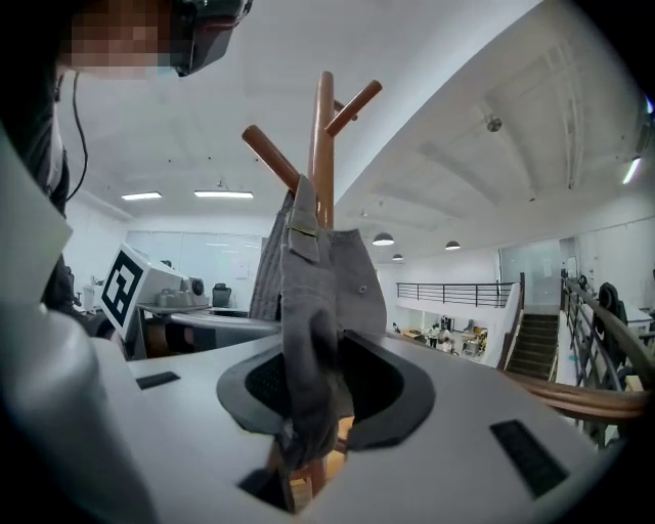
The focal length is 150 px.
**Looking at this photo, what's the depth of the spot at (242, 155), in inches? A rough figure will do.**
Approximately 97 inches

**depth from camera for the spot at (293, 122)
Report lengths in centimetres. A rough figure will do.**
Approximately 191 centimetres

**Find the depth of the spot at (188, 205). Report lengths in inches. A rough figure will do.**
Approximately 122 inches

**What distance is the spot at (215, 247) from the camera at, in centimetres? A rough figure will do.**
Approximately 332 centimetres

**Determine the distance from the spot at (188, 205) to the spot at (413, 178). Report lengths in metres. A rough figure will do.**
Approximately 5.69 metres

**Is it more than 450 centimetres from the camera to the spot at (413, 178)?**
No

